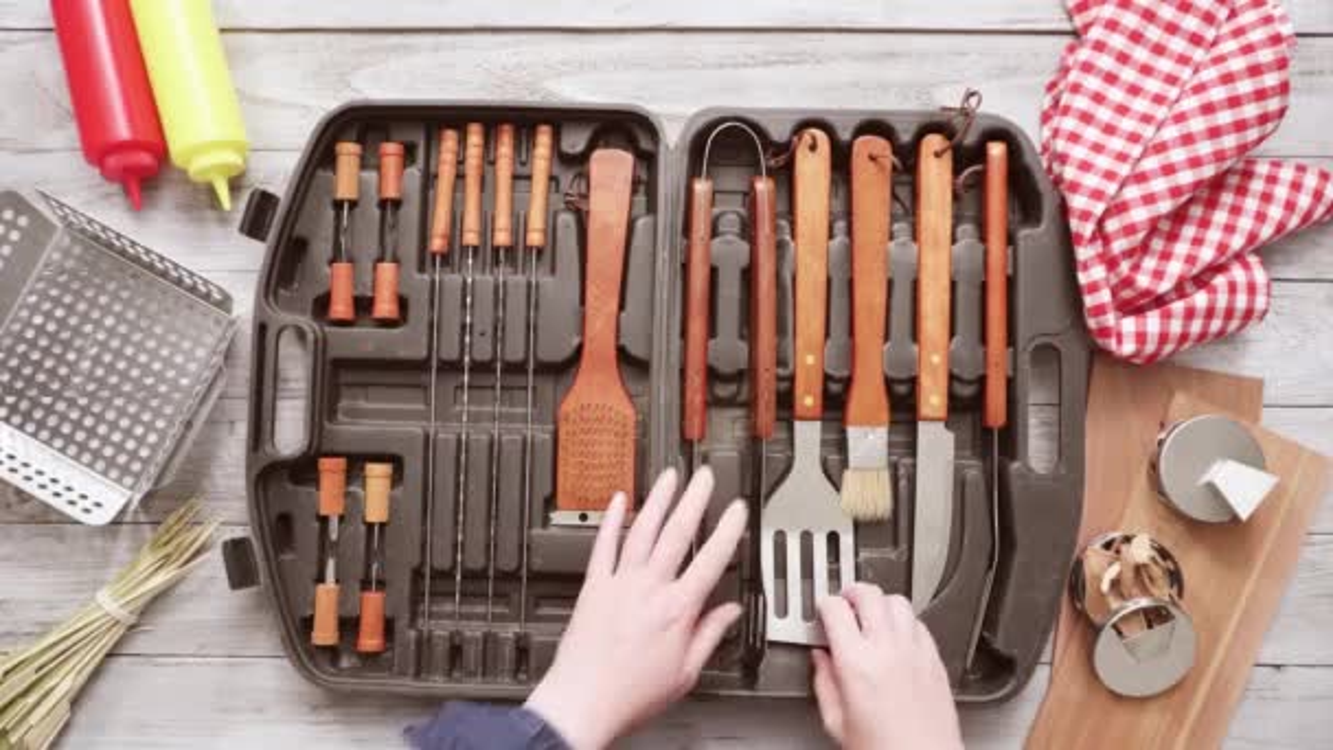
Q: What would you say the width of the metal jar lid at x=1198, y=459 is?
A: Roughly 0.08 metres
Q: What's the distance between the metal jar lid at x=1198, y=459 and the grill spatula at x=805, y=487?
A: Roughly 0.28 metres
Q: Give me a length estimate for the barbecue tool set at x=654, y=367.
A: Roughly 0.58 metres
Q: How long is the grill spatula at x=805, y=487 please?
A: Roughly 0.36 metres
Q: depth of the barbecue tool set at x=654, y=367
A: Roughly 1.22 metres
